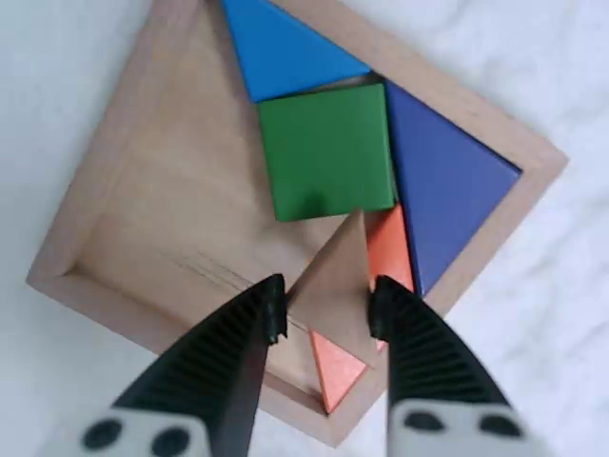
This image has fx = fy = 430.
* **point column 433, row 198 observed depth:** 12.1 centimeters.
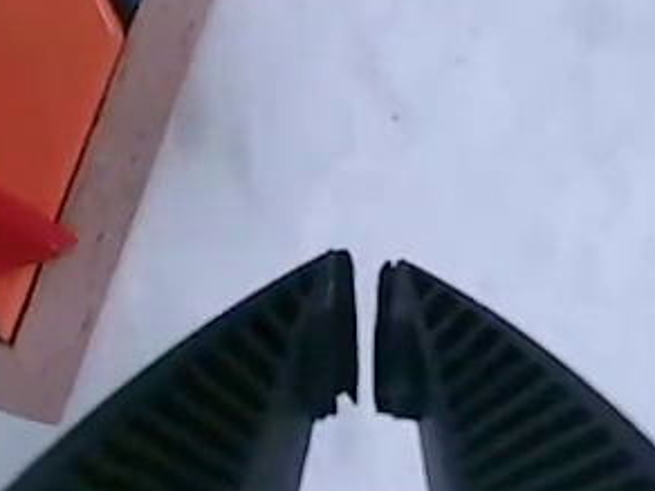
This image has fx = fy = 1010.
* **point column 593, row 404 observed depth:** 10.2 centimeters.
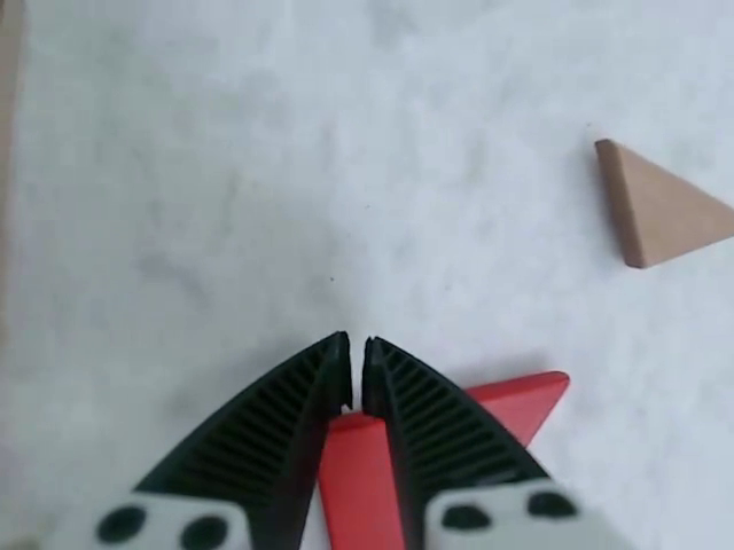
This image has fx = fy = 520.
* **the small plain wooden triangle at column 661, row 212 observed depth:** 12.8 centimeters.
